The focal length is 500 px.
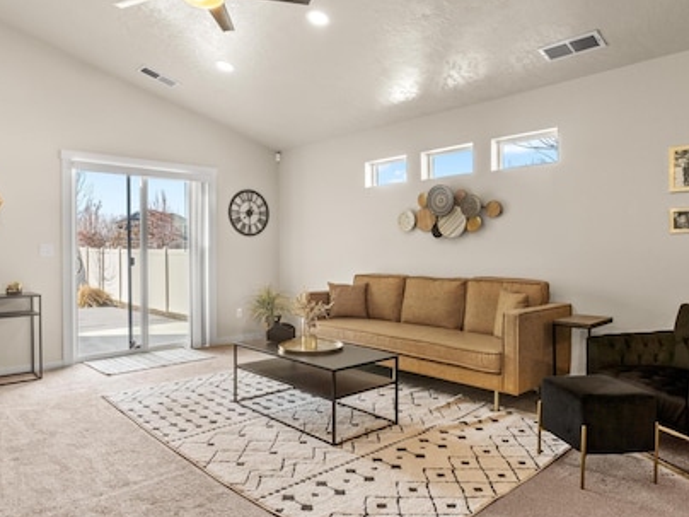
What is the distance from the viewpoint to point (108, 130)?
5.69m

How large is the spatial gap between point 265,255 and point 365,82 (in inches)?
124

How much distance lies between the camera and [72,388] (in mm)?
4640

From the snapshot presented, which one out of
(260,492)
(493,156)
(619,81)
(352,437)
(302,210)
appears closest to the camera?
(260,492)

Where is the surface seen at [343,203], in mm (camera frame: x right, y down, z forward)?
(-19, -700, 6408)

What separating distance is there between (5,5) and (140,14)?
1449 millimetres

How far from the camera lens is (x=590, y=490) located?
268cm

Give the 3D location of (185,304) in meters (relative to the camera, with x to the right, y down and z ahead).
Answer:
(-2.08, 0.59, 6.52)

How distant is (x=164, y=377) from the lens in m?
4.95

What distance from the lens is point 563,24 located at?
3.62 meters

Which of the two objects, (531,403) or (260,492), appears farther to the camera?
(531,403)

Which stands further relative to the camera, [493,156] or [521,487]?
[493,156]

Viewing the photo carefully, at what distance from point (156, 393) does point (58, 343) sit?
5.80ft

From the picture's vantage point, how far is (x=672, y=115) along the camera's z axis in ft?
12.6

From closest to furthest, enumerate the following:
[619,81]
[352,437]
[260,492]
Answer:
[260,492], [352,437], [619,81]

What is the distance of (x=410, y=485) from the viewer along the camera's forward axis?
2.73 metres

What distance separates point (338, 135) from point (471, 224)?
2268mm

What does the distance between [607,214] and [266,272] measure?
4.51m

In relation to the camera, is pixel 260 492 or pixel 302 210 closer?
pixel 260 492

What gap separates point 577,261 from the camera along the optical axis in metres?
4.39

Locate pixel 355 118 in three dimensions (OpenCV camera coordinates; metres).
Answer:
(0.12, -1.63, 5.82)

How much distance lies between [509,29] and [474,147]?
4.83 ft

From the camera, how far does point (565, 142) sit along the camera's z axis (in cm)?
446
